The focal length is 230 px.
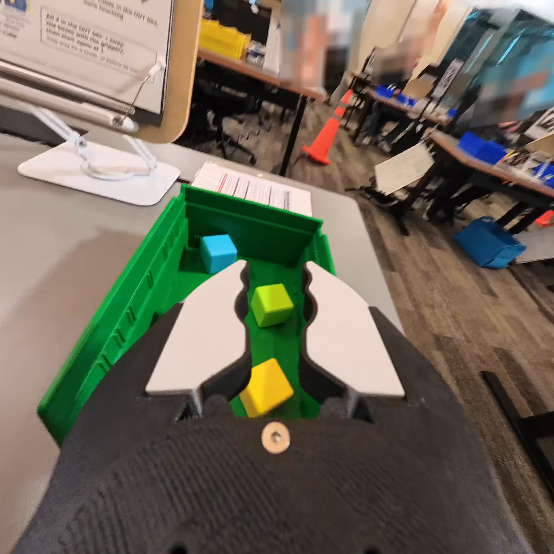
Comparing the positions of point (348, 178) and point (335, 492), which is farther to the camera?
point (348, 178)

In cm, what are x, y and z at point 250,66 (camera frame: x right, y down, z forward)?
(-15.4, -121.5, 134.2)

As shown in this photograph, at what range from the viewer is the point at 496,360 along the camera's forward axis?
1.421m

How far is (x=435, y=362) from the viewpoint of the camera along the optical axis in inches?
50.52

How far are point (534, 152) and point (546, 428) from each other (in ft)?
6.173

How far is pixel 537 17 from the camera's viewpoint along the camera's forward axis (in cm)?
431.0

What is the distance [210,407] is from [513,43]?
780.5 cm

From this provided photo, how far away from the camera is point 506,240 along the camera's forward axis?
2.217 meters

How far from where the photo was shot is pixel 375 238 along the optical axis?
200.4 cm

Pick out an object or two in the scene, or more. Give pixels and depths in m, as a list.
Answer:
- yellow cube (267, 388): 0.229 m
- white stand (99, 173): 0.433 m
- lime cube (271, 304): 0.299 m
- orange cone (325, 135): 2.679 m
- green bin (125, 317): 0.211 m
- blue bin (488, 245): 2.121 m

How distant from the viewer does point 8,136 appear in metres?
0.446

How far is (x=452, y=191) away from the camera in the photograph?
7.633ft

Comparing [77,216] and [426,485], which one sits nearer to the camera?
[426,485]

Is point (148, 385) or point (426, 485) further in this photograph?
point (148, 385)

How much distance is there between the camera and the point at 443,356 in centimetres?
132.6

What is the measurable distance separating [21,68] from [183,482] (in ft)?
1.576

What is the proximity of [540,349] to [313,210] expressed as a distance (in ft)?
6.943

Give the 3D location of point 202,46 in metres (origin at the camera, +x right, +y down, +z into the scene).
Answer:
(-0.425, -1.315, 1.325)
